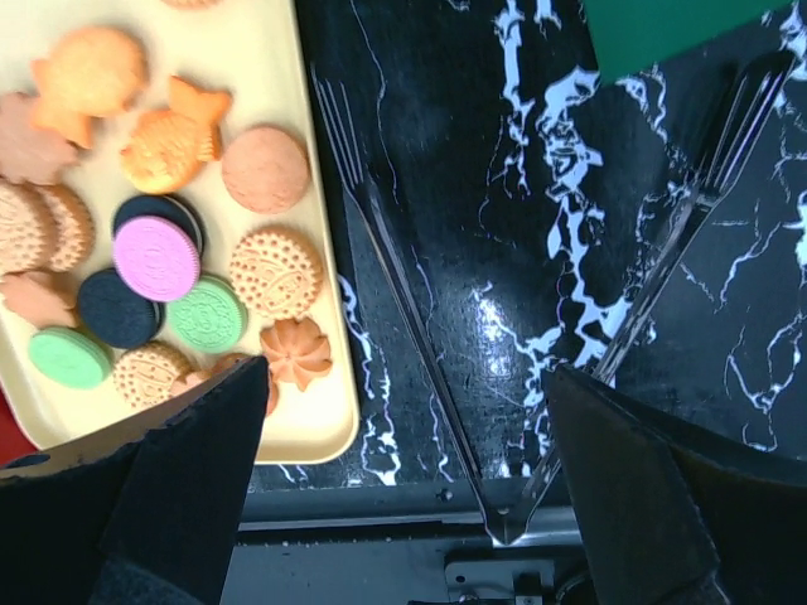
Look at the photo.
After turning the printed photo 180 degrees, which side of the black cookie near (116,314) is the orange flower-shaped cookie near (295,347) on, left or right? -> left
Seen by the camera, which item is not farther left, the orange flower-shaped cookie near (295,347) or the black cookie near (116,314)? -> the orange flower-shaped cookie
